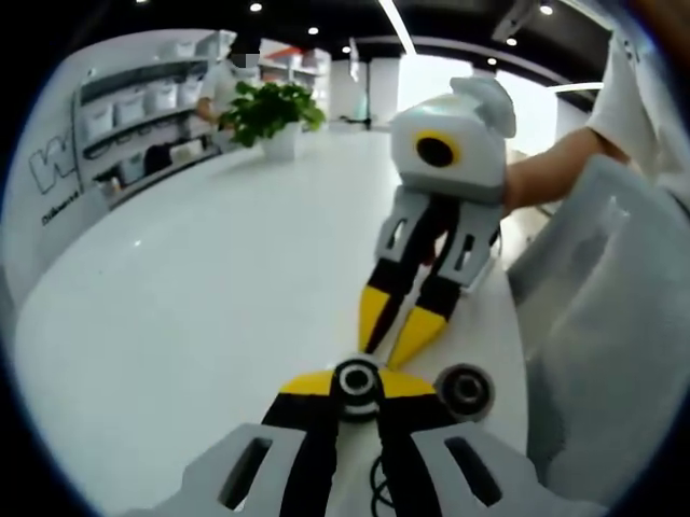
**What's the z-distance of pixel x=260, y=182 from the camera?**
0.492 metres

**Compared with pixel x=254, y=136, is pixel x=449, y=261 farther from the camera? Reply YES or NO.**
NO

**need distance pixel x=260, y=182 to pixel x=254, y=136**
0.259 metres

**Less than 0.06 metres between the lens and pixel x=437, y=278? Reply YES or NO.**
NO

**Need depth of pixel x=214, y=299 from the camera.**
0.191 metres

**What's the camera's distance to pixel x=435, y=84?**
3.518 metres

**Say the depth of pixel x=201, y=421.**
0.100 metres

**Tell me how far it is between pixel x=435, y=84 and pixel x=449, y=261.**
5.392 metres

